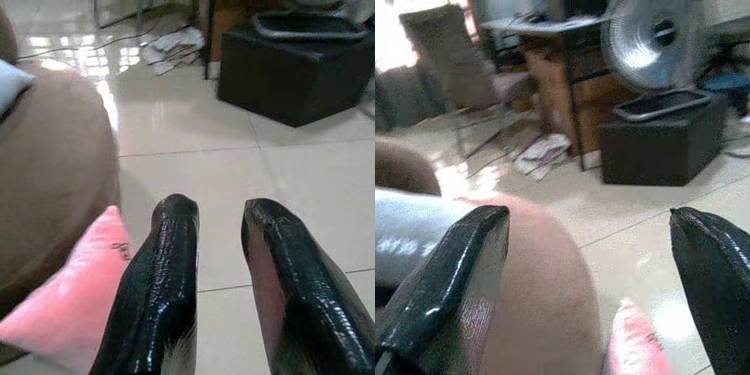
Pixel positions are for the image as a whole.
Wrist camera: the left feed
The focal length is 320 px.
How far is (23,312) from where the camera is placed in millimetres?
460

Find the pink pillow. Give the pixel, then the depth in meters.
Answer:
(71,313), 0.484 meters

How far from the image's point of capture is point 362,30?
1.09 metres

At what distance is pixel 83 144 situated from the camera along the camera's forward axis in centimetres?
66.6

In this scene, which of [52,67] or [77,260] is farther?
[52,67]

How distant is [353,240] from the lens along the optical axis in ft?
3.01

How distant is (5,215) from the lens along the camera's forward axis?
534 mm

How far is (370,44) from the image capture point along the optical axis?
108.7cm

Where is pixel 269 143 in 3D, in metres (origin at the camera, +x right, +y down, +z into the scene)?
(0.305, -0.162, 1.182)

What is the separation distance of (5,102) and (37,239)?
1.081 ft

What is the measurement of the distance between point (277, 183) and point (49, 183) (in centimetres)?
72.5

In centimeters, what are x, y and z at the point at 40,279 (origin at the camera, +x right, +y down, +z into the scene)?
(-24.0, 15.1, 52.9)

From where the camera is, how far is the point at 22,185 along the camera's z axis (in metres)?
0.57

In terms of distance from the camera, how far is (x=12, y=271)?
50.6 cm

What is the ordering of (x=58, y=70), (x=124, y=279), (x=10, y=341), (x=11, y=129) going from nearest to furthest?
(x=124, y=279) → (x=10, y=341) → (x=11, y=129) → (x=58, y=70)

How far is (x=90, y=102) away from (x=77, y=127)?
0.408ft

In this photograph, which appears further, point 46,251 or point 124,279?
point 46,251
